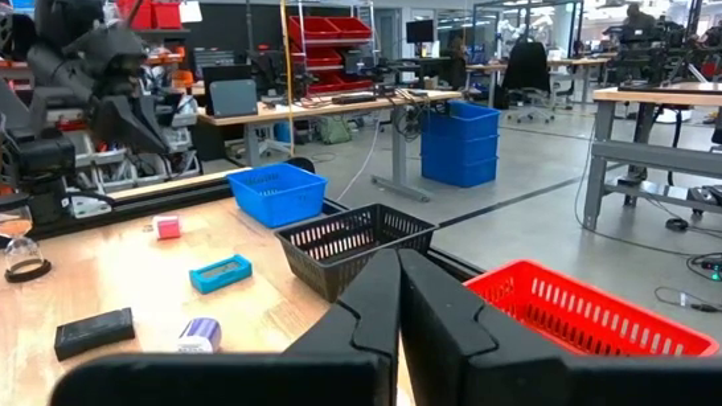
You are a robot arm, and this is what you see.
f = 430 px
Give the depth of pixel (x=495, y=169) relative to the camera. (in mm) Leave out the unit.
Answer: 3482
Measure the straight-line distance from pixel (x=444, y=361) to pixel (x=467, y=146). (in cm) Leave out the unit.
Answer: 325.2
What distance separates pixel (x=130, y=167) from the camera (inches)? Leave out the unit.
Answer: 87.0
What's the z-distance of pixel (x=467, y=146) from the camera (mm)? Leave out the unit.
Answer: 3194
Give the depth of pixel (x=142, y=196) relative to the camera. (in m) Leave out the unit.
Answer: 0.737
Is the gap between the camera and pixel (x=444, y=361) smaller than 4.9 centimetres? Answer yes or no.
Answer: No.
